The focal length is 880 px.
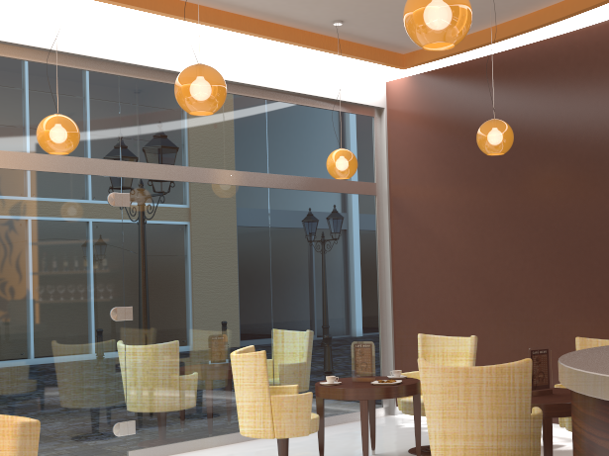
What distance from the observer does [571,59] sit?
319 inches

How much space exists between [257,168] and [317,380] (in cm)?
230

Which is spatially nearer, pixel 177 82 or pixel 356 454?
pixel 177 82

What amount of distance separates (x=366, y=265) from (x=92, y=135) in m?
3.46

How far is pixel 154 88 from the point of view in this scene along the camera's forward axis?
8.18m

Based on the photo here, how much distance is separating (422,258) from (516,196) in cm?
142

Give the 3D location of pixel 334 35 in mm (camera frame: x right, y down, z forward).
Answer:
(303, -1932, 8881)

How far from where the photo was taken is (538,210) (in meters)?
8.39

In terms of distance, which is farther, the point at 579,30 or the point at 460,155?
the point at 460,155

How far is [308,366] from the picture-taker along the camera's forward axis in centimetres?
913

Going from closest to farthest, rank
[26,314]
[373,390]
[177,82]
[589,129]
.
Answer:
1. [177,82]
2. [373,390]
3. [26,314]
4. [589,129]

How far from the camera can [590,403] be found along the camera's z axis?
3.57m

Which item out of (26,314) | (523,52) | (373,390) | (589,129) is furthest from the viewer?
(523,52)

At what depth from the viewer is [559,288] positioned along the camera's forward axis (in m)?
8.15

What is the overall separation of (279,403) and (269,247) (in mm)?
2598

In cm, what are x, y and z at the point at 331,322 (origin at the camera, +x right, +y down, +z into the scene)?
(29, 102, 938)

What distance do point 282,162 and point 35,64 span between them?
105 inches

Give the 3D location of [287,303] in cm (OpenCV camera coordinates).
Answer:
(-17, 77, 901)

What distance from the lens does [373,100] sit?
991 cm

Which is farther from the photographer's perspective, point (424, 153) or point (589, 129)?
point (424, 153)

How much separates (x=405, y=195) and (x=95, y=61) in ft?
12.1

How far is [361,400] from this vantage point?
6795 mm

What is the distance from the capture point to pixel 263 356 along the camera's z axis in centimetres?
656
